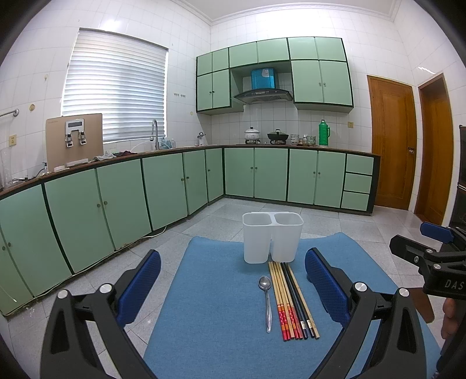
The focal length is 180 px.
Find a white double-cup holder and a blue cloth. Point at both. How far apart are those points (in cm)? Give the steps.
White double-cup holder: at (264, 229), depth ≈ 40.3 cm
Blue cloth: at (209, 332), depth ≈ 25.6 cm
Gap in the image plane ≈ 20.7 cm
Depth gap = 40.3 - 25.6 = 14.7 cm
Straight-line distance = sqrt(gap in the image plane^2 + depth gap^2) = sqrt(20.7^2 + 14.7^2) = 25.4 cm
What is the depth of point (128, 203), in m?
1.254
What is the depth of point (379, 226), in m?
1.493
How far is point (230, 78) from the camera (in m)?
2.152
